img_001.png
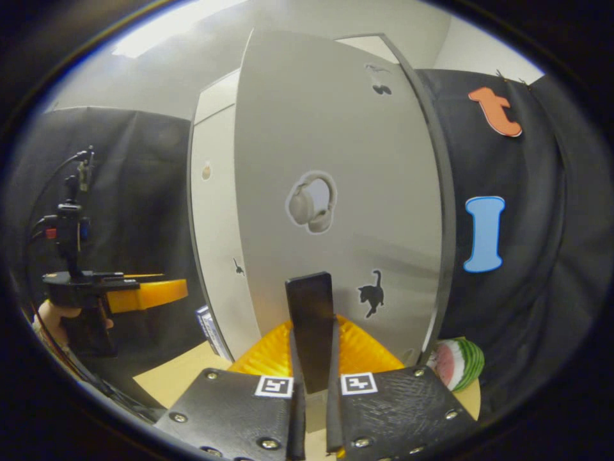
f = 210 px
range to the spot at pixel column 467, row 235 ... 0.396 m
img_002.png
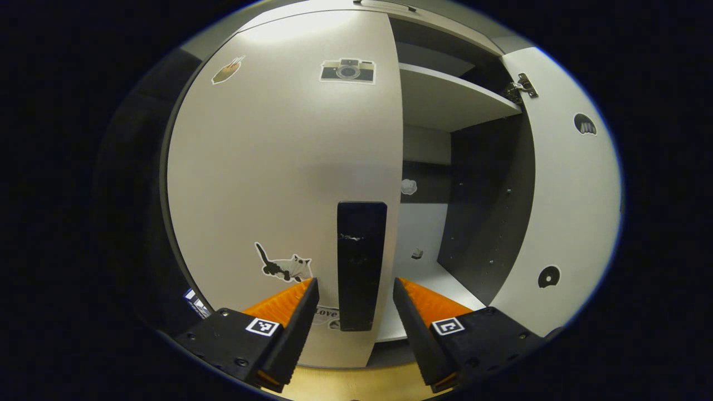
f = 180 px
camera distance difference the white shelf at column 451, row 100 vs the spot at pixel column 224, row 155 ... 0.100 m
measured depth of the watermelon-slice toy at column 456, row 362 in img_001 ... 0.279 m
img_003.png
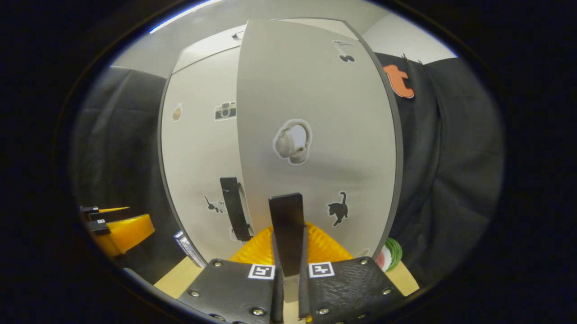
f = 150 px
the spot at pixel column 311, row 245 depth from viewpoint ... 0.097 m
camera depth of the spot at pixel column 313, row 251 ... 0.088 m
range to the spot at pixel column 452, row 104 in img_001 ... 0.353 m
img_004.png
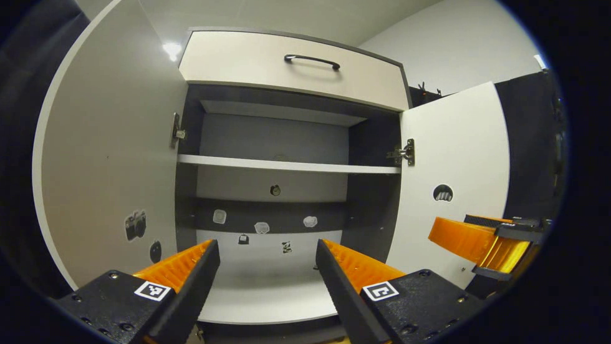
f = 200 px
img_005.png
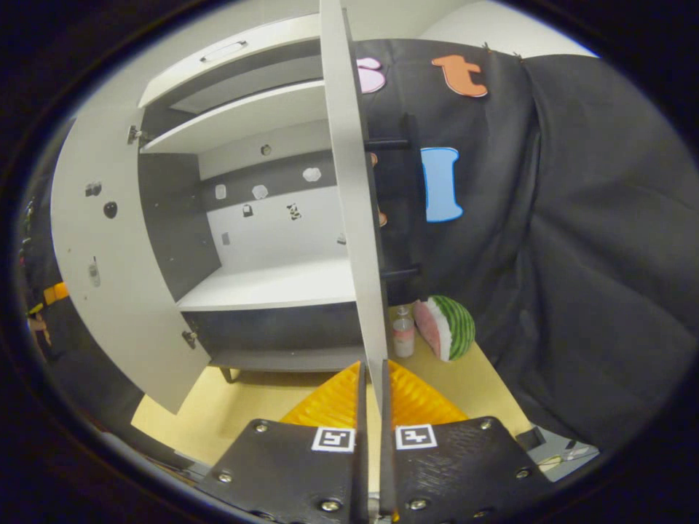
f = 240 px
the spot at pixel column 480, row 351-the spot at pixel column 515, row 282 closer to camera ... The spot at pixel column 480, row 351
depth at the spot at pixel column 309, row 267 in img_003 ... 0.063 m
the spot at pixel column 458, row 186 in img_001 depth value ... 0.396 m
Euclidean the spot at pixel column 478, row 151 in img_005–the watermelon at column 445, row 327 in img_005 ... 0.503 m
